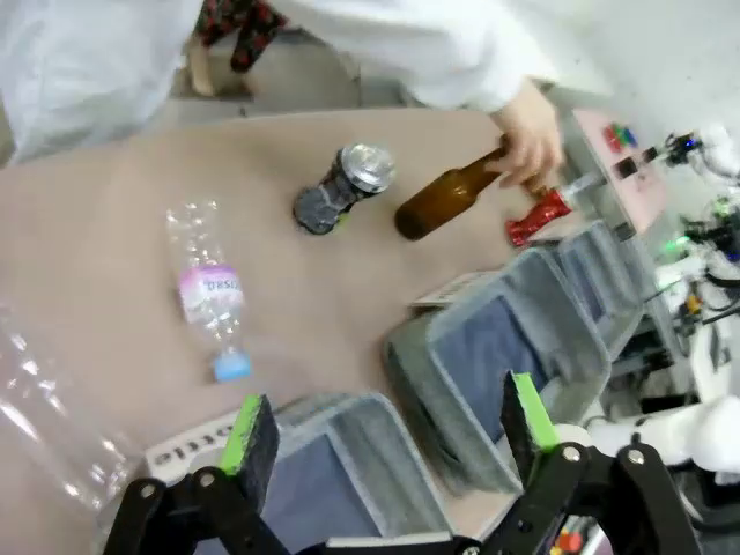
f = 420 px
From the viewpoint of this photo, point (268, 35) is 1.269 meters away.
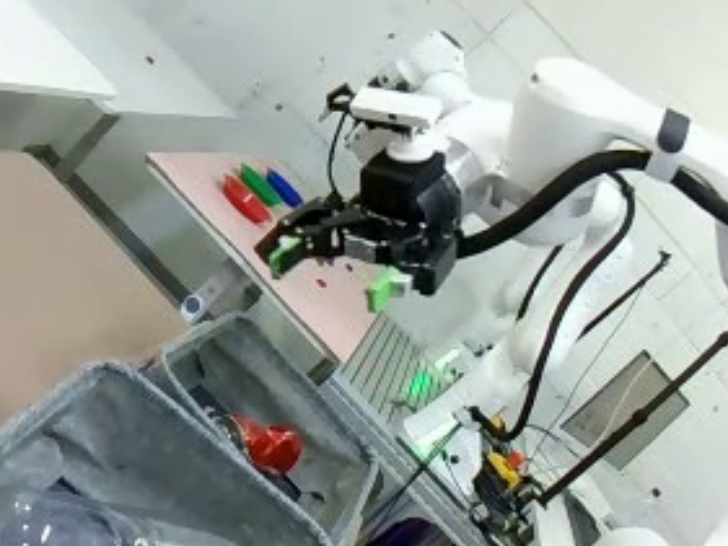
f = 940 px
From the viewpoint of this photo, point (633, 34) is 3.211 meters away.
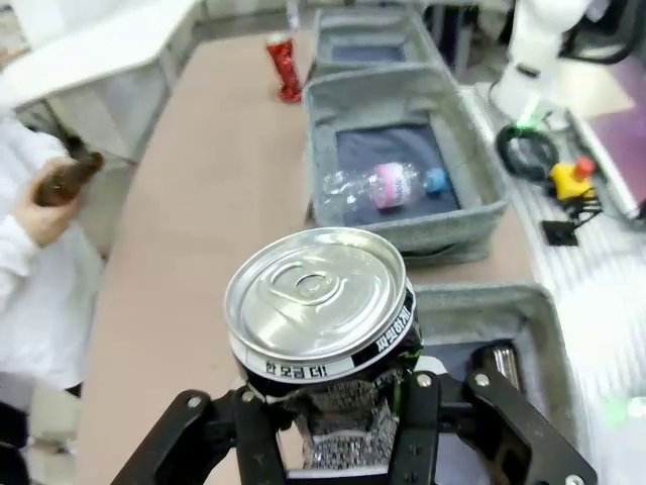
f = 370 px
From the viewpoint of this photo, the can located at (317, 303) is 0.104 meters away.
